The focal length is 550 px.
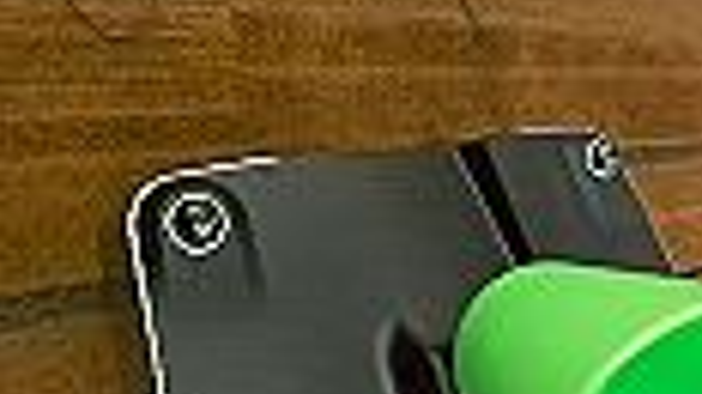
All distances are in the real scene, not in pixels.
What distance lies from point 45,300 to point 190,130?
0.964 ft

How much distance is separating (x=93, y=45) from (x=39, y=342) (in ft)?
1.351

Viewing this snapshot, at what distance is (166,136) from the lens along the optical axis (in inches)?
31.90

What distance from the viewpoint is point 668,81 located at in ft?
4.425

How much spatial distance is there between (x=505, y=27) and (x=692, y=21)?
2.345 feet

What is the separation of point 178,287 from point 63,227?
0.338 meters

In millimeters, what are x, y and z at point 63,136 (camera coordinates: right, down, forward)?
(-383, -81, 760)

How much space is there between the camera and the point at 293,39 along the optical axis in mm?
940

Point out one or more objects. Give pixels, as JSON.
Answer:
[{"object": "bright green bowl", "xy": [674, 366]}]

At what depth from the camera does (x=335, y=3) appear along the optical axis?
0.996 metres

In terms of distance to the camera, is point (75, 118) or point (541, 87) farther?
point (541, 87)

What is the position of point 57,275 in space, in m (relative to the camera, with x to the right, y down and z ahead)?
(-0.364, 0.098, 0.710)

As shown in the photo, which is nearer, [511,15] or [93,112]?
[93,112]

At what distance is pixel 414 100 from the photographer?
3.295 feet

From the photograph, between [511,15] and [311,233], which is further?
[511,15]

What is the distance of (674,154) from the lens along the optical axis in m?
1.273

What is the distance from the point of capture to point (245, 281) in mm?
501

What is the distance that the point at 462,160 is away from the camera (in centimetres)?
67.4
